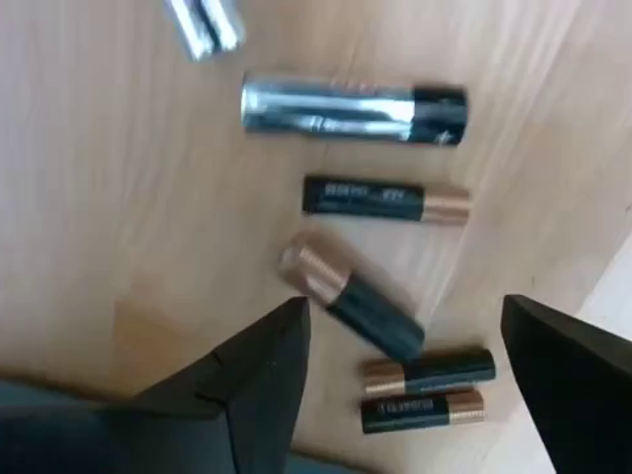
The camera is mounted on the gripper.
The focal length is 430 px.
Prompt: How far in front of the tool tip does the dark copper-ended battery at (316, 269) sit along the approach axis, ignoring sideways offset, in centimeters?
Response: 0.7 cm

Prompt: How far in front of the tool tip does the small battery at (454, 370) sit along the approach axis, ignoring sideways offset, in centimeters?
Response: 1.8 cm

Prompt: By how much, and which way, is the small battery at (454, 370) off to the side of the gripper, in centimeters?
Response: 1.8 cm right

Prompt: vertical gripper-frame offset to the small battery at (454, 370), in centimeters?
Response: 3.2 cm down

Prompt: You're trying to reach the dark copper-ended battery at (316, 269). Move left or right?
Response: Left

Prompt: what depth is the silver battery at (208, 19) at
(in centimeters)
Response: 8.3 cm

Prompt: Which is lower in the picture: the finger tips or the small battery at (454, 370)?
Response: The small battery at (454, 370)

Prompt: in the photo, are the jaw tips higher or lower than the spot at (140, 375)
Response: Higher

